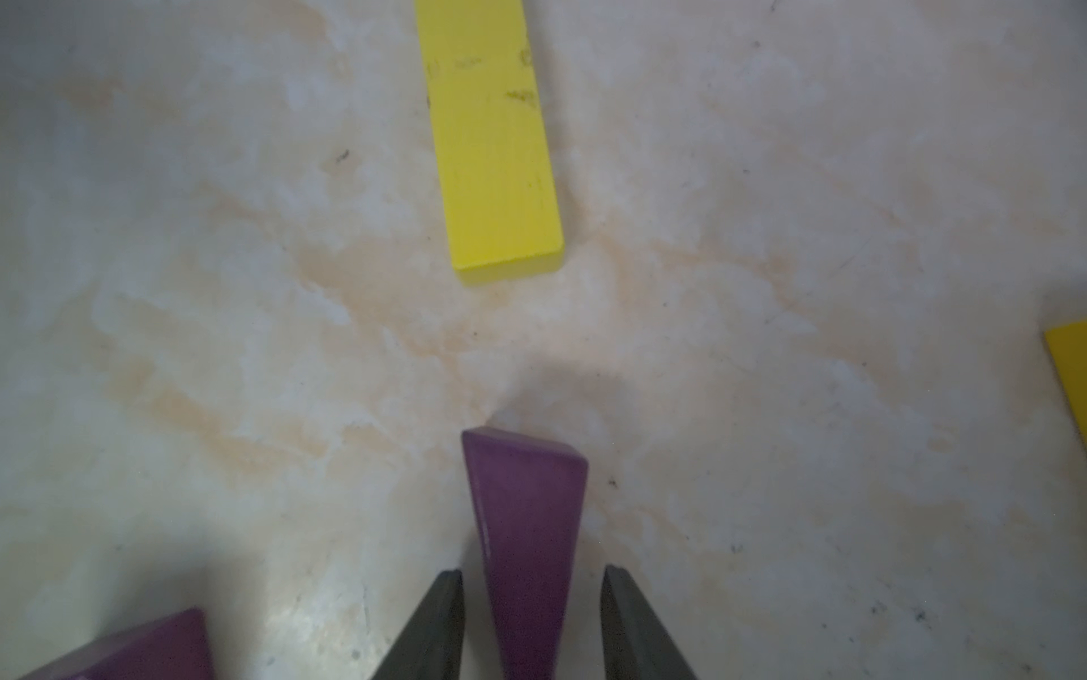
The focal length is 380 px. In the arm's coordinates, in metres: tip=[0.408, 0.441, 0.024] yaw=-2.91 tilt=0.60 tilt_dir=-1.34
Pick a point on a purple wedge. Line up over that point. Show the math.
Purple wedge: at (527, 517)
Going straight down, the gripper lands at: (538, 579)
Error right in the image ≈ -0.001 m
Error up in the image ≈ 0.020 m
Image right, in the arm's axes = (cos(yaw), sin(yaw)) = (cos(-2.91), sin(-2.91)) = (-0.973, -0.230)
Image up, in the arm's axes = (-sin(yaw), cos(yaw)) = (0.230, -0.973)
Move = error right · image right + error up · image up = -0.001 · (-0.973, -0.230) + 0.020 · (0.230, -0.973) = (0.006, -0.019) m
New position = tip + move = (0.408, 0.441) + (0.006, -0.019) = (0.414, 0.422) m
Distance to move = √(0.006² + (-0.019)²) = 0.01992 m
Lined up before the move (within 0.02 m)? 0.01992 < 0.02, so yes
